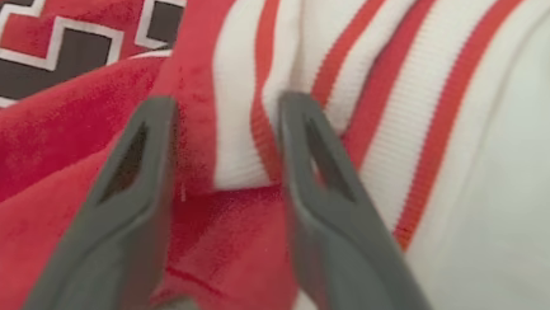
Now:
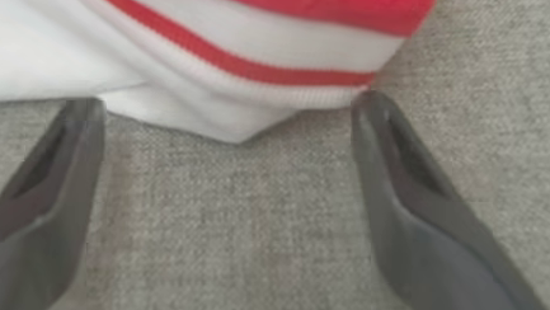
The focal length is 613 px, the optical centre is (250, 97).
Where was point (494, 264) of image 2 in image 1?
on the gripper
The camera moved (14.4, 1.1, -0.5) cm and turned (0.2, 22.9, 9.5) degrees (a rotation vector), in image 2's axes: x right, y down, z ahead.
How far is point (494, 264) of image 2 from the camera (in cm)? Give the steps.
In image 1: it moves with the camera, so can't triangulate
Estimated depth ≈ 7.4 cm
